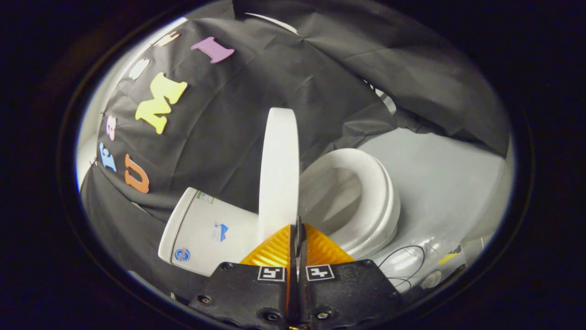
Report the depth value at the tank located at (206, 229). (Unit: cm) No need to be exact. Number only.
36

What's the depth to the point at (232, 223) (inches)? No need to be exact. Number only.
18

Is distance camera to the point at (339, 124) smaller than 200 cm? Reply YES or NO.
YES.

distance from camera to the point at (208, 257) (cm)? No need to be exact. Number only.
28

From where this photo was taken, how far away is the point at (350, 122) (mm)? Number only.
1004

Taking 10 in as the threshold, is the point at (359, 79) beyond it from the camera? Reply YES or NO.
YES.

